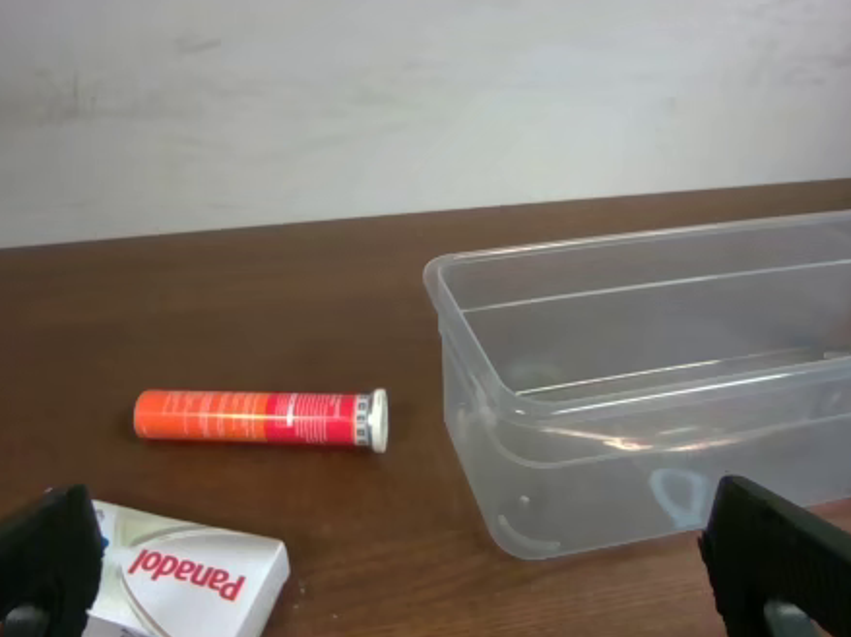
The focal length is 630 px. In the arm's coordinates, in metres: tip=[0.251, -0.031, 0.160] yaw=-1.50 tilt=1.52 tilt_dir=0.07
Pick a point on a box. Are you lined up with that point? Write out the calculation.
Box: pixel (194, 577)
Where the gripper would land if it went straight down: below the picture
Gap right in the picture ≈ -0.085 m
Gap up in the picture ≈ 0.096 m
Picture right, in the arm's axes = (cos(yaw), sin(yaw)) = (cos(-1.50), sin(-1.50)) = (0.071, -0.997)
Picture up, in the arm's axes = (-sin(yaw), cos(yaw)) = (0.997, 0.071)
Move = gap right × picture right + gap up × picture up = -0.085 × (0.071, -0.997) + 0.096 × (0.997, 0.071) = (0.090, 0.092) m
Target = tip + move = (0.251, -0.031) + (0.090, 0.092) = (0.341, 0.061) m
Distance to move = √(0.090² + 0.092²) = 0.129 m
Lined up (within 0.02 m)? 0.129 ≥ 0.02, so no
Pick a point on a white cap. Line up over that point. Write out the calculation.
White cap: pixel (378, 413)
Where the gripper would land if it went straight down: below the picture
Gap right in the picture ≈ -0.016 m
Gap up in the picture ≈ 0.195 m
Picture right, in the arm's axes = (cos(yaw), sin(yaw)) = (cos(-1.50), sin(-1.50)) = (0.071, -0.997)
Picture up, in the arm's axes = (-sin(yaw), cos(yaw)) = (0.997, 0.071)
Move = gap right × picture right + gap up × picture up = -0.016 × (0.071, -0.997) + 0.195 × (0.997, 0.071) = (0.193, 0.030) m
Target = tip + move = (0.251, -0.031) + (0.193, 0.030) = (0.444, -0.001) m
Distance to move = √(0.193² + 0.030²) = 0.195 m
Already lined up (within 0.02 m)? 0.195 ≥ 0.02, so no
